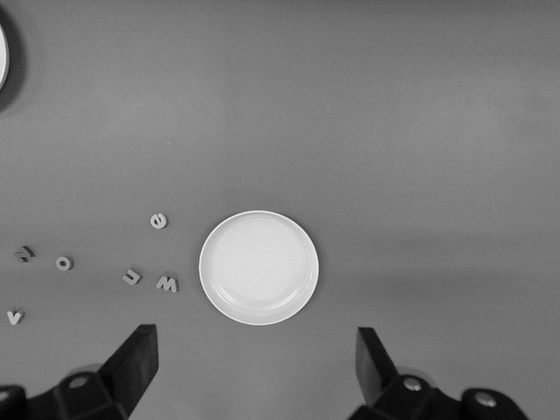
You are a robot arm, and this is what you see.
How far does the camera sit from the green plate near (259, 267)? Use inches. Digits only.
23.0

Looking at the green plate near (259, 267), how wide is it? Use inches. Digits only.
7.9

